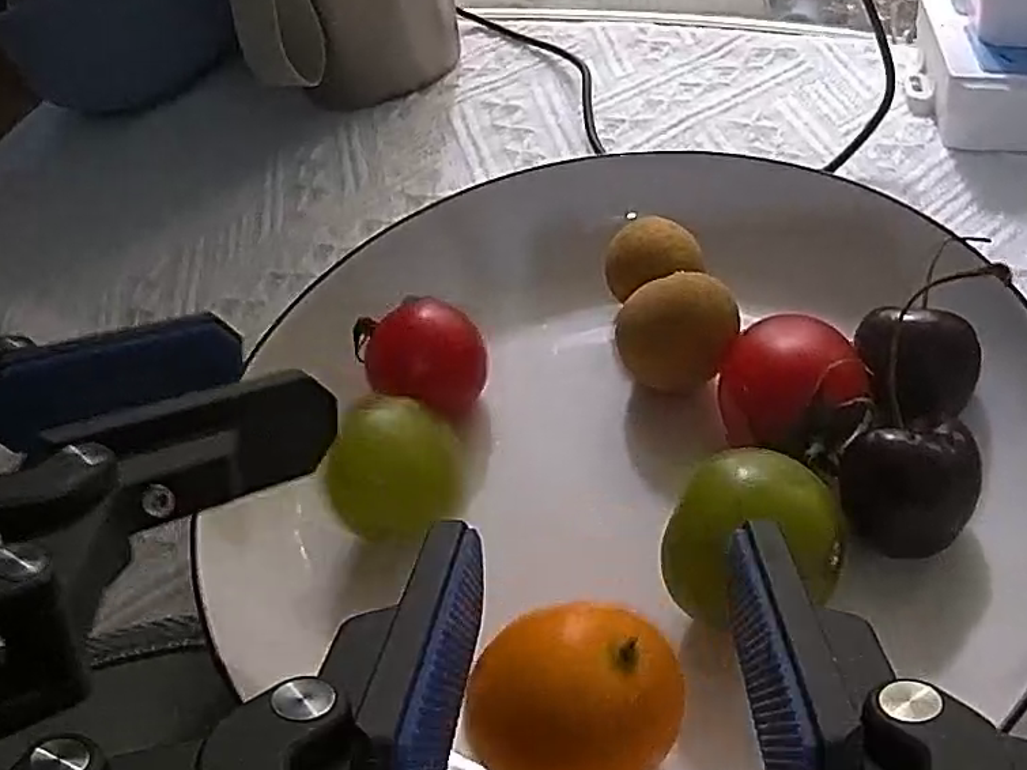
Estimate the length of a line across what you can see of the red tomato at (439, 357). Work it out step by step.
Physical span ≈ 3.2 cm
Opposite edges: (358, 328), (486, 375)
Apparent span = √((486 − 358)² + (375 − 328)²) = 136 px
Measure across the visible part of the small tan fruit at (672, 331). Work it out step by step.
Physical span ≈ 2.8 cm
Opposite edges: (642, 385), (705, 274)
Apparent span = √((705 − 642)² + (385 − 274)²) = 128 px
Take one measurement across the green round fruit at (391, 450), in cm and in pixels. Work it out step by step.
Physical span ≈ 3.0 cm
Opposite edges: (391, 396), (391, 539)
Apparent span = 539 − 396 = 143 px
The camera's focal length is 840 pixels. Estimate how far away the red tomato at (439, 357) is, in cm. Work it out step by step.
Depth = focal length × physical span / apparent span = 840 × 3.2 / 136 = 19.8 cm
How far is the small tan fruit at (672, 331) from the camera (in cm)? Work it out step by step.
Depth = focal length × physical span / apparent span = 840 × 2.8 / 128 = 18.4 cm
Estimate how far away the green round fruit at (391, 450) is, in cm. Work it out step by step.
Depth = focal length × physical span / apparent span = 840 × 3.0 / 143 = 17.6 cm
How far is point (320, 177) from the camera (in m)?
0.286
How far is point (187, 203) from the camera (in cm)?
28.6
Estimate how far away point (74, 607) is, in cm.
8.0
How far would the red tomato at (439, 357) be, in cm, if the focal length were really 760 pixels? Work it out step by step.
Depth = focal length × physical span / apparent span = 760 × 3.2 / 136 = 17.9 cm
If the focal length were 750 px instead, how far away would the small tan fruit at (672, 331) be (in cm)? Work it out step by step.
Depth = focal length × physical span / apparent span = 750 × 2.8 / 128 = 16.4 cm
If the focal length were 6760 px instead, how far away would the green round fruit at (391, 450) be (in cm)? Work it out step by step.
Depth = focal length × physical span / apparent span = 6760 × 3.0 / 143 = 141.8 cm
